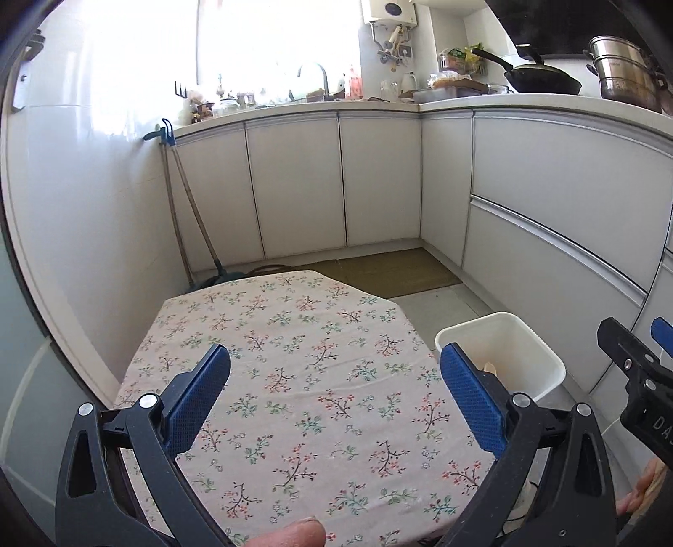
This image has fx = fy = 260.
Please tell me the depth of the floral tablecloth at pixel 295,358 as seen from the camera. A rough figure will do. 0.44 metres
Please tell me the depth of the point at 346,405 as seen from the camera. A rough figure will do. 0.35 metres
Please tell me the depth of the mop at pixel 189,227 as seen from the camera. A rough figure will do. 1.05 metres
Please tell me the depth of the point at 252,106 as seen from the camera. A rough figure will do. 1.34 metres
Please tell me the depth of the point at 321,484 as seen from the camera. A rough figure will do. 0.24 metres
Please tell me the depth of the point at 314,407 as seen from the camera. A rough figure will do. 0.35 metres
